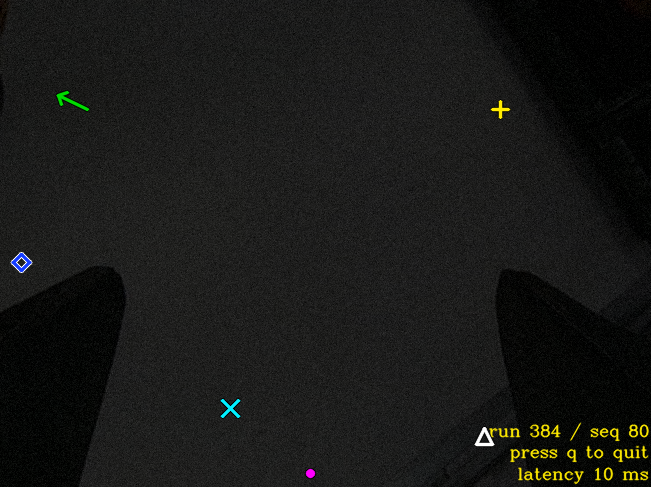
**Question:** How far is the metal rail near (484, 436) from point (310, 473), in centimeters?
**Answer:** Roughly 13.1 centimeters

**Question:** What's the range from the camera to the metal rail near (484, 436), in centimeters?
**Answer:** Roughly 47.4 centimeters

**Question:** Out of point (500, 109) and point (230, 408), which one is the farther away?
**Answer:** Point (500, 109)

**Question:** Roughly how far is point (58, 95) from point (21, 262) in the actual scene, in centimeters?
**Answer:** Roughly 10.4 centimeters

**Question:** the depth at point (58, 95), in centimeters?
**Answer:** Roughly 40.9 centimeters

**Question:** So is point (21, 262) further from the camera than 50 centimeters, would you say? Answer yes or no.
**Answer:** No

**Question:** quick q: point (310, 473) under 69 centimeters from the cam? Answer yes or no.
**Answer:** Yes

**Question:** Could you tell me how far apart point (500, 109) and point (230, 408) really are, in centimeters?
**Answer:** Roughly 32.3 centimeters

